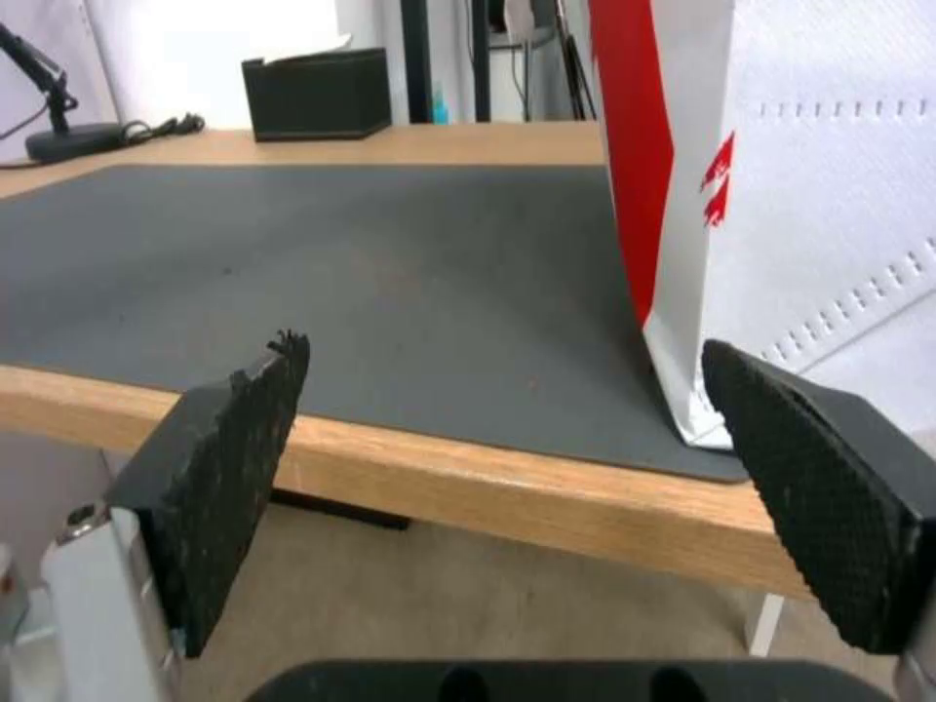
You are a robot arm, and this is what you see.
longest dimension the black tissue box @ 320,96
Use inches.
9.0 in
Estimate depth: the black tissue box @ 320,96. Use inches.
29.7 in
